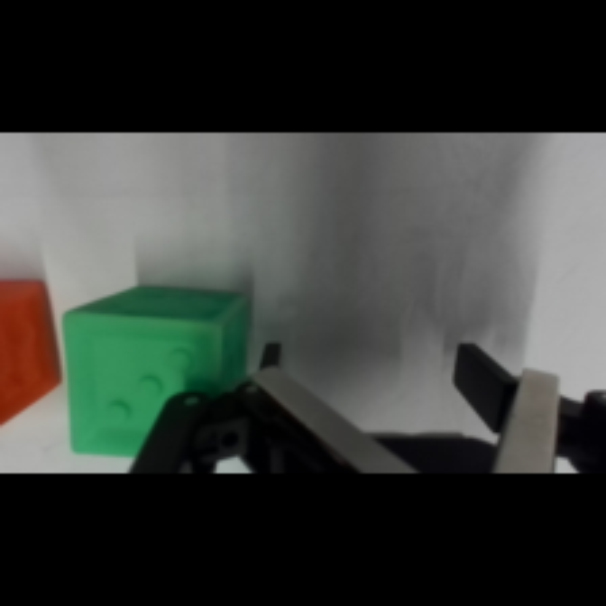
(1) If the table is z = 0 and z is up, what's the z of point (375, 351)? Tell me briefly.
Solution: Point (375, 351) is 0.0 cm above the table.
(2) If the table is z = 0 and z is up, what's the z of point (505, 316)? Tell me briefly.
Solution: Relative to the table, the height of point (505, 316) is 0.0 cm.
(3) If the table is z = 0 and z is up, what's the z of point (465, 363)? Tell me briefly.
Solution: Relative to the table, the height of point (465, 363) is 2.5 cm.
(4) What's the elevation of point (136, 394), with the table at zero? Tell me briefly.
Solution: Point (136, 394) is 4.3 cm above the table.
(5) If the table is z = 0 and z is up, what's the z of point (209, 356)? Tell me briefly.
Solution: Relative to the table, the height of point (209, 356) is 4.3 cm.
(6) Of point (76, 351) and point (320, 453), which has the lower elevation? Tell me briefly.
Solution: The one that's lower is point (76, 351).
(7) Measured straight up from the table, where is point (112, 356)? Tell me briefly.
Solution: Measured up from the table, point (112, 356) is at 4.2 cm.
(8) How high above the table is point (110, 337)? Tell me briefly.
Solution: Measured up from the table, point (110, 337) is at 4.2 cm.
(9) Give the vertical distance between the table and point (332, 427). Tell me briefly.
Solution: Relative to the table, the height of point (332, 427) is 7.5 cm.
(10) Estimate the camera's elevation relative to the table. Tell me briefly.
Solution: The lens's height over the table is 15.1 cm.
